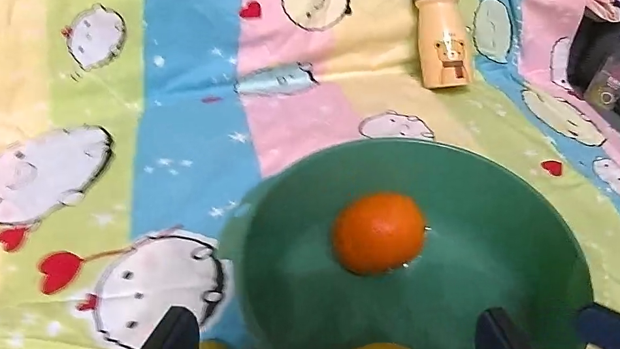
Input: A person stands in front of the camera, facing it. Which of their hands, right or left, is farther from the green bowl near (498, 245)?
Output: Right
Input: Would turning the camera right reduce the error in centring the green bowl near (498, 245)?
Output: Yes
